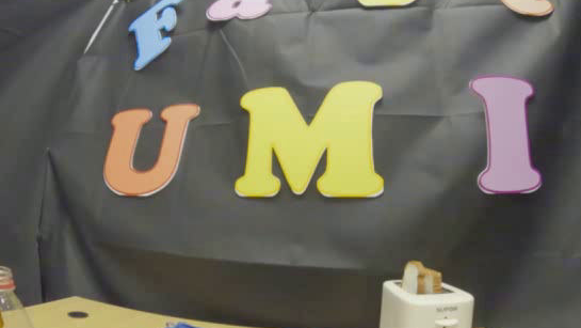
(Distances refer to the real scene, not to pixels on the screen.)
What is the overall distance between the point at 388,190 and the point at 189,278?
0.579 m

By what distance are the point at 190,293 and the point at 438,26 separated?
3.564 ft

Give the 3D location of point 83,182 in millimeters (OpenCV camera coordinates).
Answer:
(-729, 34, 1085)

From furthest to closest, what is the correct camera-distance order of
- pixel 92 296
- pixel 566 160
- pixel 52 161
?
pixel 52 161, pixel 92 296, pixel 566 160

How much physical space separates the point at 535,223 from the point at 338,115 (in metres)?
0.553

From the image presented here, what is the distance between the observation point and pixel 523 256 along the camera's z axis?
2.094ft

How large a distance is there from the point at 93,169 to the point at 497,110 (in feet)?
4.064

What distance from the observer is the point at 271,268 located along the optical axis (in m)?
0.806

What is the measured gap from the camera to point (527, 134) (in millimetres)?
680

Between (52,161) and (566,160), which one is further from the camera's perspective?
(52,161)

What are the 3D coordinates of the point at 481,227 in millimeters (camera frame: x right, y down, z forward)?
(423, 142, 685)

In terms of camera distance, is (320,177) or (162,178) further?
(162,178)

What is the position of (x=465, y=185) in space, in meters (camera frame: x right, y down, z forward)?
(0.385, 0.040, 0.710)

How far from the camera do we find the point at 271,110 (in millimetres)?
927

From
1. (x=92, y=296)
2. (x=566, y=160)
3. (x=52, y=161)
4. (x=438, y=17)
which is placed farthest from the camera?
(x=52, y=161)

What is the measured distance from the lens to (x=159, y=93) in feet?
3.705

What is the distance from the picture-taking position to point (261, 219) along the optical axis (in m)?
0.847

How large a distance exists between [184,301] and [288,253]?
352 millimetres

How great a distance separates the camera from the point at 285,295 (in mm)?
790

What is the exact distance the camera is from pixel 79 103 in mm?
1261

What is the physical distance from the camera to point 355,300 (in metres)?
0.738

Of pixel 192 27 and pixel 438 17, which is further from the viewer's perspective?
pixel 192 27

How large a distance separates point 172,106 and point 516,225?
104.2 centimetres
